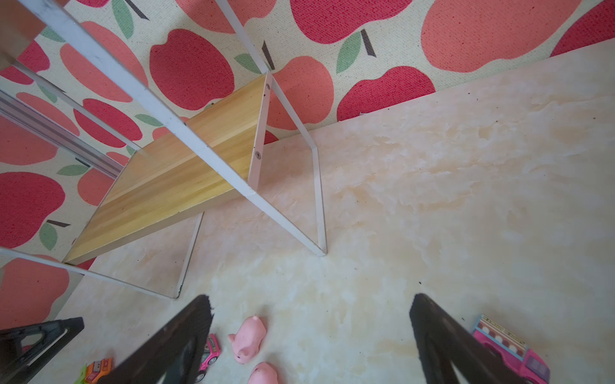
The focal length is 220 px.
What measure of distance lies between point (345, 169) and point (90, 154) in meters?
0.79

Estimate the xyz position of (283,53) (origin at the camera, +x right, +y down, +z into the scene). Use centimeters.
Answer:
(-4.7, -21.4, 38.2)

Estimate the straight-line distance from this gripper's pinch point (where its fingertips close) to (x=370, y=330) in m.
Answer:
0.17

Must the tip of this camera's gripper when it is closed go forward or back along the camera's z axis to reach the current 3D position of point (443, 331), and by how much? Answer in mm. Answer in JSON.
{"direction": "back", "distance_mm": 21}

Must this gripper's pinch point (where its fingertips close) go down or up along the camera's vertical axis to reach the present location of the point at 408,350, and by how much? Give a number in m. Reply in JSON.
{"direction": "down", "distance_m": 0.097}

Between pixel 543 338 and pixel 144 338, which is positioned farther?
pixel 144 338

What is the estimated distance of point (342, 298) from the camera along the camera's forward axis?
0.25 m

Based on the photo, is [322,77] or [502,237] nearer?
[502,237]

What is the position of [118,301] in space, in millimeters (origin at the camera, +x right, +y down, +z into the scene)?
(-395, 231, 444)

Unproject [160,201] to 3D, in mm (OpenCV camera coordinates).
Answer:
(-162, 20, 233)

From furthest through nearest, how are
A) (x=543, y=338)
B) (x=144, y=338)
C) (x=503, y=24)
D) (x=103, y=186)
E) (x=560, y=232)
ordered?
(x=103, y=186)
(x=144, y=338)
(x=503, y=24)
(x=560, y=232)
(x=543, y=338)

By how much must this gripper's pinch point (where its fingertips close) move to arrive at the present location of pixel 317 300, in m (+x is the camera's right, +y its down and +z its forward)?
(0.010, 0.085, 0.170)

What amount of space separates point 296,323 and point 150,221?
7.70 inches

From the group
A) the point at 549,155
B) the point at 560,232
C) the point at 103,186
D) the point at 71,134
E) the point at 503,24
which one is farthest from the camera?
the point at 103,186

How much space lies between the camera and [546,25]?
297 millimetres

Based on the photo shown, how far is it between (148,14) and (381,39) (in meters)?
0.40

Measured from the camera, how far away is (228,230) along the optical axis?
1.343ft

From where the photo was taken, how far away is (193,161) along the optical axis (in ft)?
0.83

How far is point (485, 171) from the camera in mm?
256

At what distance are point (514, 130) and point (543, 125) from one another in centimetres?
2.5

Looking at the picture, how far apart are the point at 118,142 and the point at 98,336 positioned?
469mm

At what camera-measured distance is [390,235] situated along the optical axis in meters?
0.27

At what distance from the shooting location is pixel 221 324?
12.06 inches

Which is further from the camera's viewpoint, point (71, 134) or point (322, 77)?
point (71, 134)

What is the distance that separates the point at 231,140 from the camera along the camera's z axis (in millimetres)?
236

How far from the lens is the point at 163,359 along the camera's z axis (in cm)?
6.6

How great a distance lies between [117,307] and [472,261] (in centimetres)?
61.9
